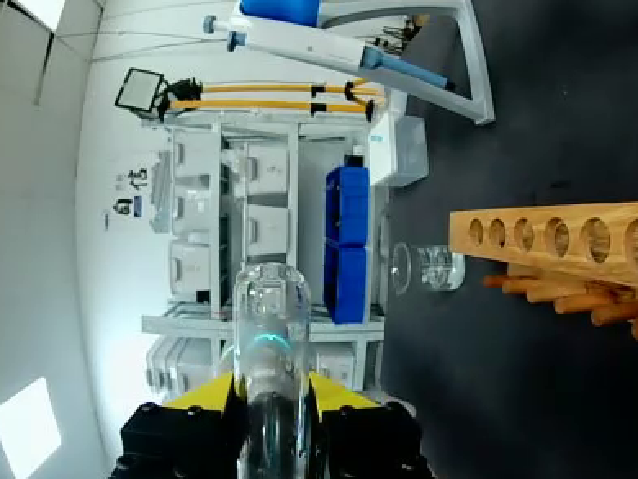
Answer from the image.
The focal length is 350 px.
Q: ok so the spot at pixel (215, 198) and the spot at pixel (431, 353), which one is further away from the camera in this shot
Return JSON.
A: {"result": "spot at pixel (215, 198)"}
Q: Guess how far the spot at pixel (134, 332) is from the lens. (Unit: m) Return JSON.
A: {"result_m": 2.29}
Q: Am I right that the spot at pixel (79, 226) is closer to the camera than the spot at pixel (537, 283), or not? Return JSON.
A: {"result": false}
